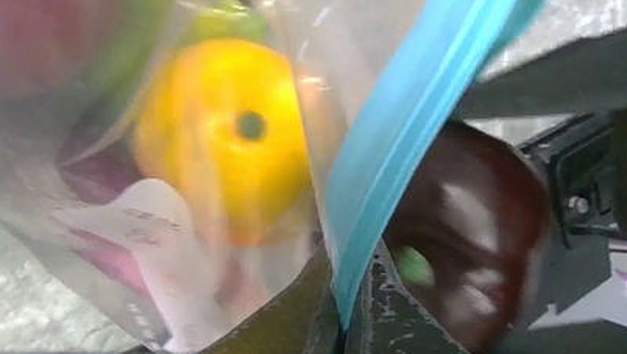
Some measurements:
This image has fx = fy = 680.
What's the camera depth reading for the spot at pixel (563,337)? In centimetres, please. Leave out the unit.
18

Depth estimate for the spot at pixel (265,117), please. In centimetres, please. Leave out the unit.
17

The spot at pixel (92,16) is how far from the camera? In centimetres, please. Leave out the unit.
26

